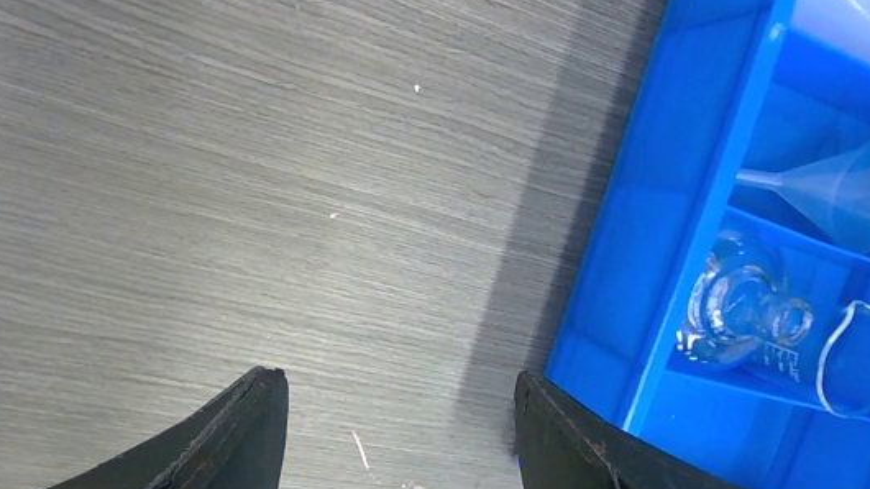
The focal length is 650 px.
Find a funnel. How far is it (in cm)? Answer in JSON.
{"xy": [856, 194], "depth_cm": 33.7}
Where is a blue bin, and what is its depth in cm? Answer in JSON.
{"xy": [737, 91], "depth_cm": 26.1}
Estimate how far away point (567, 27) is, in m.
0.321
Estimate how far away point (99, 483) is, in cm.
8.0
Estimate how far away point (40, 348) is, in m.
0.290
